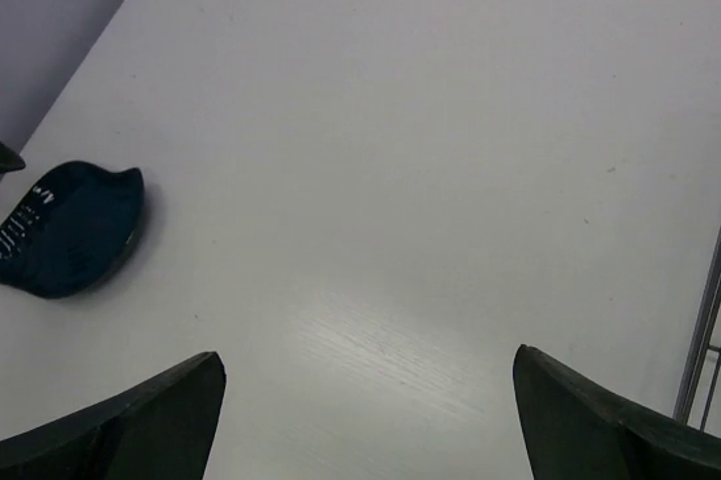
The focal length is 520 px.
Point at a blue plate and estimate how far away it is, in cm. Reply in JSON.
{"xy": [61, 224], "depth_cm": 54.5}
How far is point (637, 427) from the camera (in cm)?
8.6
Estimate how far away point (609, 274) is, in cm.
39.7
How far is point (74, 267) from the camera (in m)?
0.52
